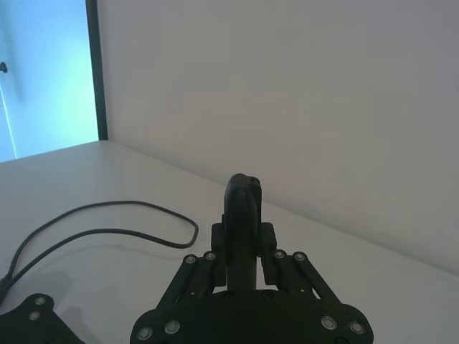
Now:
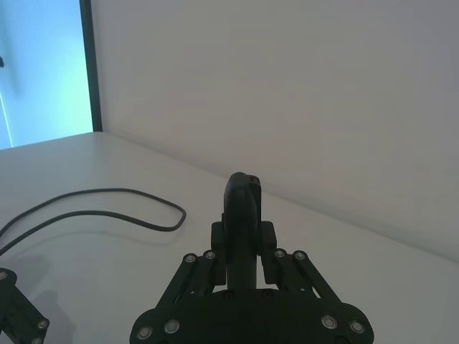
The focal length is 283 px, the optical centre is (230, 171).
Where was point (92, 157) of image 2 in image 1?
[101, 168]
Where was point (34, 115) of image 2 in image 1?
[36, 121]
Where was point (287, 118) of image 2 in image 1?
[294, 132]
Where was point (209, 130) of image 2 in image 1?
[216, 141]
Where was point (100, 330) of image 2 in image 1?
out of view
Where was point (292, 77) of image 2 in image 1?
[298, 93]
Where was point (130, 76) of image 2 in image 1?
[137, 86]
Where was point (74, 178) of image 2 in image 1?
[86, 190]
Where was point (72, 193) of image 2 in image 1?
[85, 207]
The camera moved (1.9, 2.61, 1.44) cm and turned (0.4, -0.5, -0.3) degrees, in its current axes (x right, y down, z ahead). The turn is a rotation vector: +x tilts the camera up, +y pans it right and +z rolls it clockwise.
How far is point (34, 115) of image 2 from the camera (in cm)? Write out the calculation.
In image 1: (36, 121)
Lens distortion: small
Corrected for the turn = (36, 121) rotated by (-0.4, 0.5, 0.3) degrees = (40, 122)
Disparity in y = 122 − 115 = 7 px, too small to triangulate
Depth ≈ 119.7 cm
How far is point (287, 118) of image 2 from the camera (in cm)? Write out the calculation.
In image 1: (294, 132)
Lens distortion: small
Corrected for the turn = (294, 132) rotated by (-0.4, 0.5, 0.3) degrees = (297, 134)
Disparity in y = 134 − 118 = 16 px
Pixels from centre = 134 − 171 = -37 px
Depth = (focal length × move down − pixels from centre × move ahead) ÷ disparity = (283 × 2.61 − (-37) × 1.44) ÷ 16 = (738.63 − (-53.28)) ÷ 16 = 791.91 ÷ 16 = 49.5 cm
